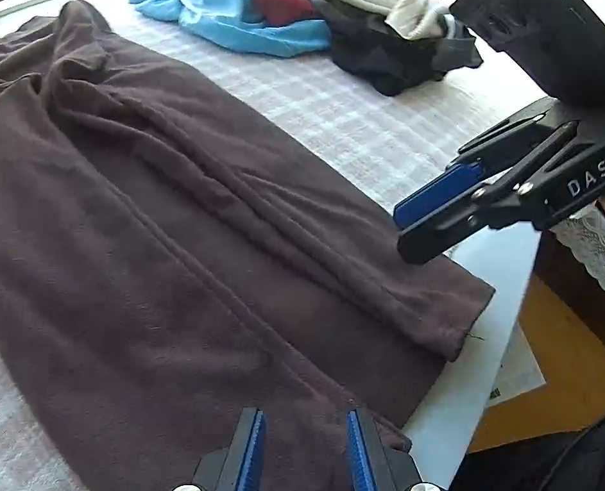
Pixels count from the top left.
The surface at [77, 443] and the surface at [469, 386] are 22.0 centimetres apart.
The surface at [131, 413] appears at a camera distance of 15.4 centimetres.
The surface at [77, 443] sits 14.0 centimetres from the camera.
When the surface at [275, 151] and the surface at [187, 303] are compared by distance to the camera, the closer is the surface at [187, 303].
By my estimate, the surface at [469, 386] is 21.5 centimetres from the camera.
The surface at [4, 277] is at a depth of 17.2 centimetres.
